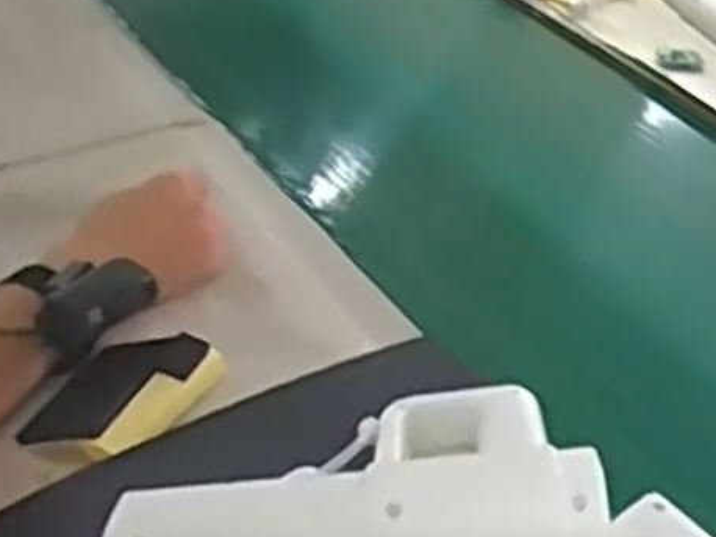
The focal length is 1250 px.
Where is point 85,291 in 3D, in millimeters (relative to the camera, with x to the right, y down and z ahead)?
(-162, 14, 760)

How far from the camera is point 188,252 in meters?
0.879

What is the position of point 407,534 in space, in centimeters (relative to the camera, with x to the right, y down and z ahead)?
(2.0, 10.9, 50.6)

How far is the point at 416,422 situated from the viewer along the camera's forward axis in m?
0.673

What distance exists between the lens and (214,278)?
2.928 ft

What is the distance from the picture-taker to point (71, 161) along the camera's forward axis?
1018 millimetres

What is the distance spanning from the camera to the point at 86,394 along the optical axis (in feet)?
2.503

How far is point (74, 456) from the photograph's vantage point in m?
0.699

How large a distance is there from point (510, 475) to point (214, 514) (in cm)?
12.6

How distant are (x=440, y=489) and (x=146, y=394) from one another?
0.273m

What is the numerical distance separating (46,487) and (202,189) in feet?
0.990

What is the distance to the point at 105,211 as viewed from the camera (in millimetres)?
858

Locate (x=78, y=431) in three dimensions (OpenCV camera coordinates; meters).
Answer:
(-0.161, 0.095, 0.730)

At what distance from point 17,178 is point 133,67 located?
13.02 inches

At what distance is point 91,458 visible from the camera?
70.0 centimetres

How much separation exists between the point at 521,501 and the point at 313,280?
382 millimetres

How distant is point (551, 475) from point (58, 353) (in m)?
0.362

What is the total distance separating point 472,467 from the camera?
55.9 cm
